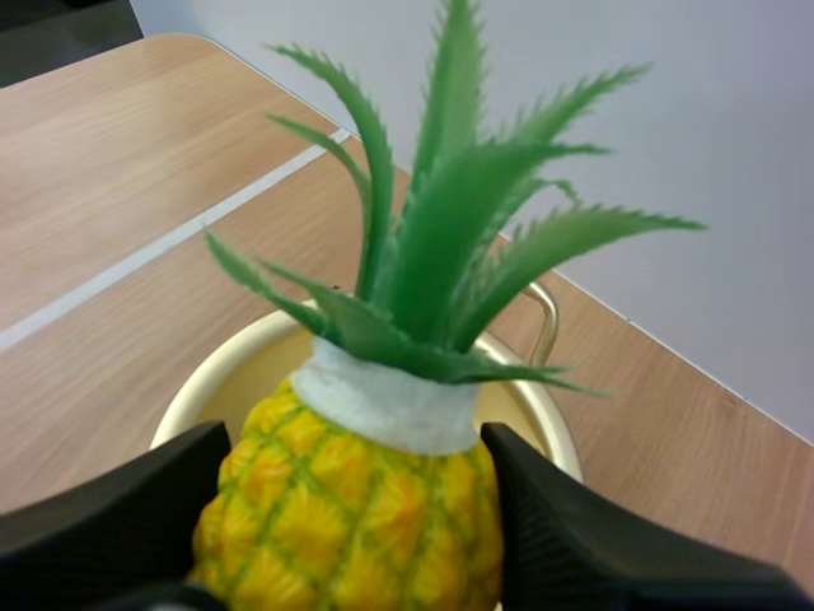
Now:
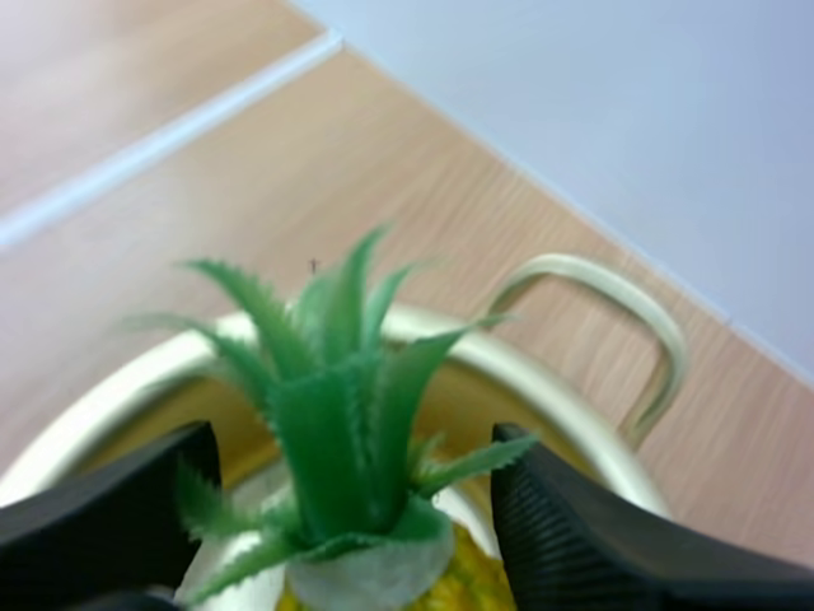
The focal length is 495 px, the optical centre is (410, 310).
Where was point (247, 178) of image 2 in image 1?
[286, 229]
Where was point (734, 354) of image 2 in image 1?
[632, 341]
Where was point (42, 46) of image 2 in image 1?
[137, 141]
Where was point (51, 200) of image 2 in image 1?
[151, 245]
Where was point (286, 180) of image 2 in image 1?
[314, 229]
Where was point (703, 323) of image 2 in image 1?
[610, 321]
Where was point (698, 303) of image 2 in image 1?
[607, 307]
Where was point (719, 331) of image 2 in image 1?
[621, 326]
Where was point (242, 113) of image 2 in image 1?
[280, 184]
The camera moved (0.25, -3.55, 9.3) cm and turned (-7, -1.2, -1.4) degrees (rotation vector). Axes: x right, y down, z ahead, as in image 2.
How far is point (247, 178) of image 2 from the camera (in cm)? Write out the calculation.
In image 1: (286, 229)
Lens distortion: small
Corrected for the turn = (286, 229) rotated by (7, 1.2, 1.4) degrees = (296, 163)
Shift in x = 296 - 247 = 49 px
Pixels from centre = 296 - 410 = -114 px
Depth = (focal length * move right - pixels from centre * move ahead) / shift = (495 * 0.25 - (-114) * 9.3) / 49 = (123.75 - (-1060.2)) / 49 = 1183.95 / 49 = 24.2 cm
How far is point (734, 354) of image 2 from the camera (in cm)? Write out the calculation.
In image 1: (632, 341)
Lens distortion: small
Corrected for the turn = (632, 341) rotated by (7, 1.2, 1.4) degrees = (644, 286)
Shift in x = 644 - 734 = -90 px
Pixels from centre = 644 - 410 = 234 px
Depth = (focal length * move right - pixels from centre * move ahead) / shift = (495 * 0.25 - 234 * 9.3) / (-90) = (123.75 - 2176.2) / (-90) = -2052.45 / (-90) = 22.8 cm
